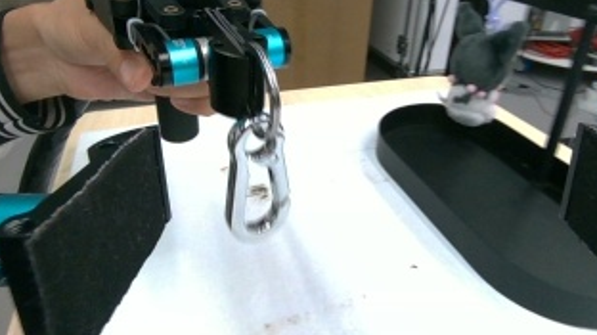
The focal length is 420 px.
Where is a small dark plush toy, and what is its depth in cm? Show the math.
Position in the image: (481, 62)
Opposite edges: (458, 120), (488, 33)
Apparent span = sqrt((488 - 458)^2 + (120 - 33)^2) = 92 px
True span ≈ 9.9 cm
Depth = focal length * true span / apparent span = 420 * 9.9 / 92 = 45.2 cm
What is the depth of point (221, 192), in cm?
39.0
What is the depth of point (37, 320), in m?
0.055
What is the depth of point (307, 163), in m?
0.442
